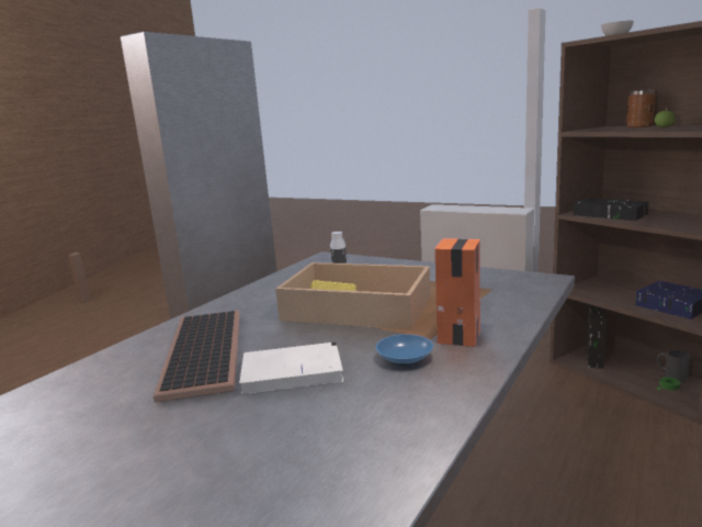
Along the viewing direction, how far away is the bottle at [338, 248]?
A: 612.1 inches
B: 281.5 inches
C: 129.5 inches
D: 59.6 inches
D: 59.6 inches
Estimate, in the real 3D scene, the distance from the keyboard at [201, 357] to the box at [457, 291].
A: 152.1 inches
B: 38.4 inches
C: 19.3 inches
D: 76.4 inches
C: 19.3 inches
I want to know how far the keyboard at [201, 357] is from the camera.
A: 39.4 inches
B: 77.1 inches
A: 39.4 inches
